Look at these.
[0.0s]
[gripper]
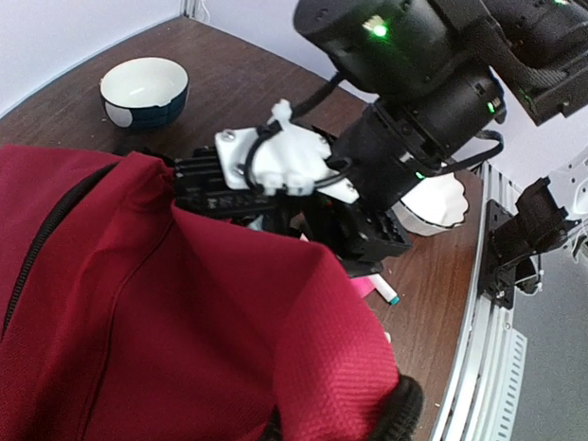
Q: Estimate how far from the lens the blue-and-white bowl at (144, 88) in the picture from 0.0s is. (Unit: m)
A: It's roughly 0.368 m from the lens.
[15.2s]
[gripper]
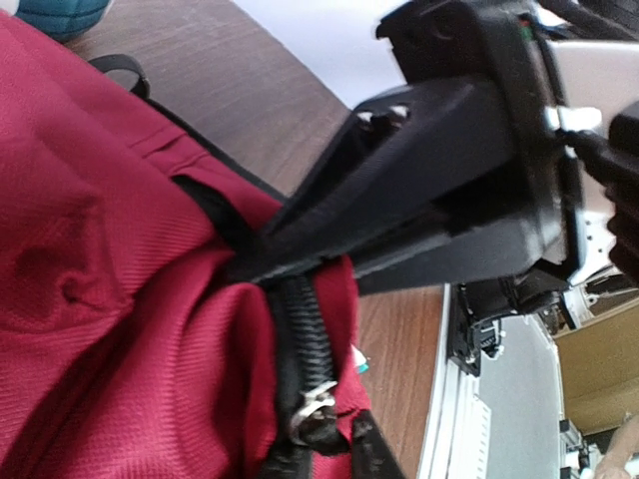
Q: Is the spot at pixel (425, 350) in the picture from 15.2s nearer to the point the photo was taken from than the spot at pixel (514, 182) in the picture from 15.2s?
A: no
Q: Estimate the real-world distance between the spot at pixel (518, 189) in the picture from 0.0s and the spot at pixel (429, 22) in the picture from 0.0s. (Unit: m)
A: Straight line: 0.614 m.
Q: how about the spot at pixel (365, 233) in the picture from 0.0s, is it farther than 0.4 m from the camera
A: no
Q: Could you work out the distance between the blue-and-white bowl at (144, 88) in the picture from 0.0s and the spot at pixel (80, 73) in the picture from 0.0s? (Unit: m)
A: It comes to 0.169 m.
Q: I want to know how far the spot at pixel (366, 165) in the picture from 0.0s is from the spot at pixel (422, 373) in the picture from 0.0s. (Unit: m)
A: approx 0.254 m
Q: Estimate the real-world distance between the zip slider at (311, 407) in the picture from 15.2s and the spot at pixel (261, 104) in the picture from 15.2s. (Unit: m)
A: Approximately 0.315 m.
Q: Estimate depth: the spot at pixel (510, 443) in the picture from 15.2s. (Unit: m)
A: Its depth is about 0.367 m.
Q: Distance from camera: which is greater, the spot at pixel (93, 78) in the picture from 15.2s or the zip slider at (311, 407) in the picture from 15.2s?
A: the spot at pixel (93, 78) in the picture from 15.2s
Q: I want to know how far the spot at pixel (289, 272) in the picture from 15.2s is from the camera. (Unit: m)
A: 0.079 m or so.
